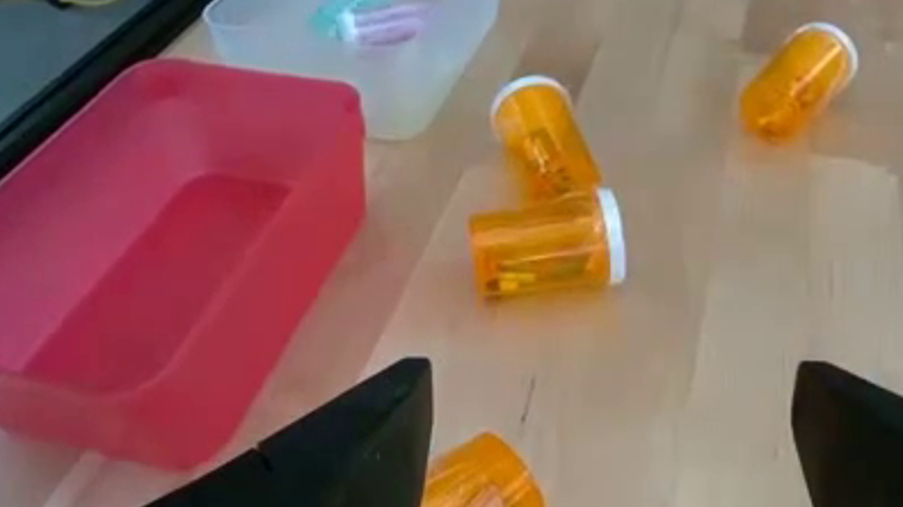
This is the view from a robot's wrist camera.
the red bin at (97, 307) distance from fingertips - 33.0 centimeters
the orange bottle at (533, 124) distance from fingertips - 30.4 centimeters
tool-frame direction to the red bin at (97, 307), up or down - down
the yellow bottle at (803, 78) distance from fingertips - 37.9 centimeters
